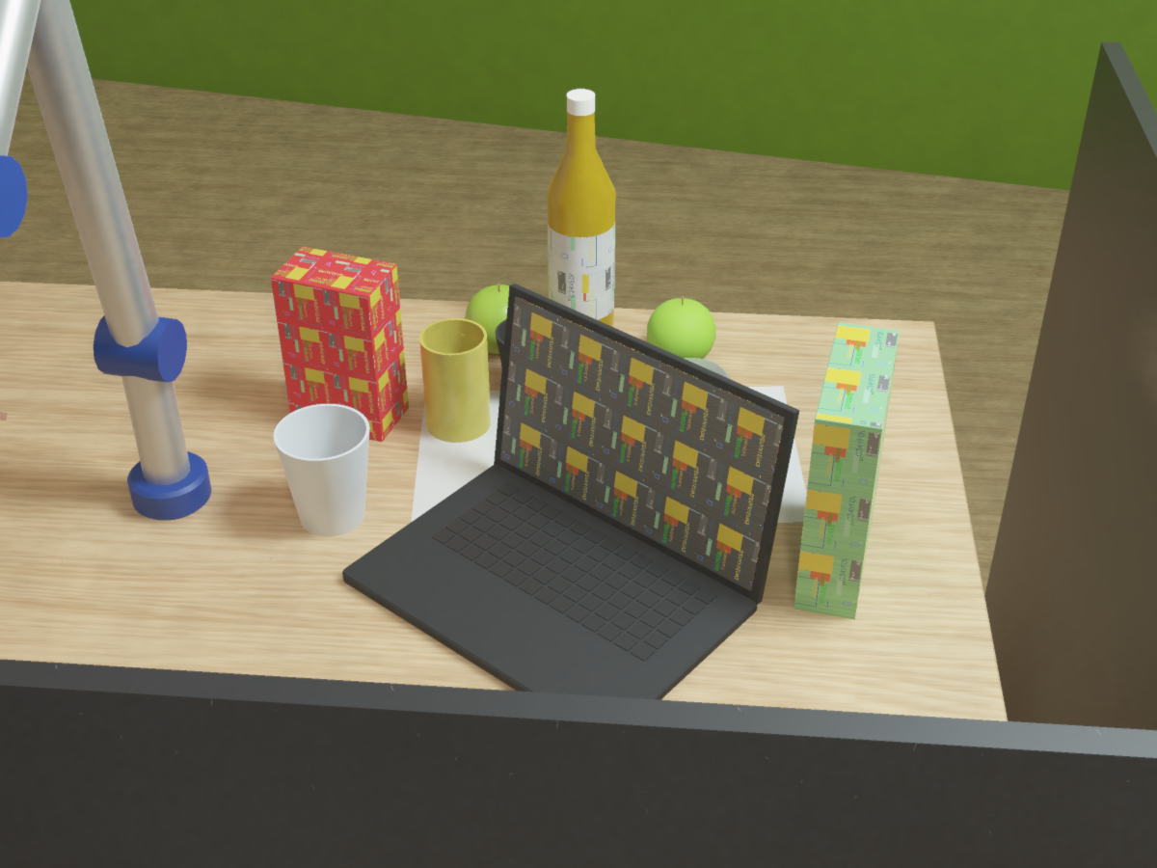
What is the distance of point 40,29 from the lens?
1193 mm

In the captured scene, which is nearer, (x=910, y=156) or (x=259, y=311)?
(x=259, y=311)

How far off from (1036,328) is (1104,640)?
200.1 centimetres

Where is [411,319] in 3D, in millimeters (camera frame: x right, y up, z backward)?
(-200, 137, -1824)

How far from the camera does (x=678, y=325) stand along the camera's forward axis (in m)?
1.695

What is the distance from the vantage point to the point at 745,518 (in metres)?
1.384

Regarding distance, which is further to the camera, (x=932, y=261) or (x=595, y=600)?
(x=932, y=261)

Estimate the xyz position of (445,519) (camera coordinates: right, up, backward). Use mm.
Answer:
(-131, -84, -1507)

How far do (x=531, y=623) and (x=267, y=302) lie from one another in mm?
667

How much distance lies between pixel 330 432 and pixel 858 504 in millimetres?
530

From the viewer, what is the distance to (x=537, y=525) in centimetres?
149.7

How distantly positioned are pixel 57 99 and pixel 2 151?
0.412 ft

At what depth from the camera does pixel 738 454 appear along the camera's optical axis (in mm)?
1365

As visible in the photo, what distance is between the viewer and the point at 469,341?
162.7cm

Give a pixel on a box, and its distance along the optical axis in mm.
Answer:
[845, 469], 1310 mm

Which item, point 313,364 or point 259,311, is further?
point 259,311

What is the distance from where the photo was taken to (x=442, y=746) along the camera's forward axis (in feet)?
2.823

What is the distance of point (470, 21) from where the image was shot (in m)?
4.052

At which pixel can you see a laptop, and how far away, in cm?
(596, 516), 150.8 cm
